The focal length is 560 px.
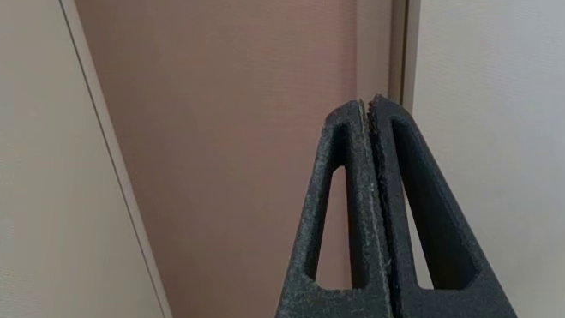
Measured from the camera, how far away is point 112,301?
1.718 ft

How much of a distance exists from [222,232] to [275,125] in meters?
0.182

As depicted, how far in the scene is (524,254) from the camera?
0.687 m

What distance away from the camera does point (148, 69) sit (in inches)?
23.77

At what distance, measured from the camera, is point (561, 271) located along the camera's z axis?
707mm

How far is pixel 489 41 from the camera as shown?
1.668ft

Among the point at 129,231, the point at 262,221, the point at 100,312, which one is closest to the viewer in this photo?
the point at 100,312

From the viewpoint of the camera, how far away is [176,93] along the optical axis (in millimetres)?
620

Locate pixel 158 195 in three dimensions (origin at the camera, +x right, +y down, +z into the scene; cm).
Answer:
(-15.3, 4.4, 70.4)

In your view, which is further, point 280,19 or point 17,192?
point 280,19

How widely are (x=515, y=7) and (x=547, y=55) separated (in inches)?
2.57

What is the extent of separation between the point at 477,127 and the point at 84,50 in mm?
387

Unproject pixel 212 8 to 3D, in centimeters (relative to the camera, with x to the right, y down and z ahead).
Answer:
(-7.0, -15.2, 56.3)

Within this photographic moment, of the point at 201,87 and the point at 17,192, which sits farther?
the point at 201,87

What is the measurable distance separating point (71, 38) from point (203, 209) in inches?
12.09

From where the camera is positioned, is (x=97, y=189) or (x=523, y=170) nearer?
(x=97, y=189)

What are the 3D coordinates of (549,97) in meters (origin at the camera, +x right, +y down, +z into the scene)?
(0.272, -0.063, 0.546)

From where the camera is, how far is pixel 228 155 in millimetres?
668

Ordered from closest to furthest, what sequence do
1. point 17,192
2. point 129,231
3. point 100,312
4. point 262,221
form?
point 17,192 → point 100,312 → point 129,231 → point 262,221

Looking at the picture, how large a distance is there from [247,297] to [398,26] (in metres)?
0.464

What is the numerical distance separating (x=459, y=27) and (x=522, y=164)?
0.621ft

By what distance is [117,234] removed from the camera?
0.551 m

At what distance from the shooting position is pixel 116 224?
1.798 ft
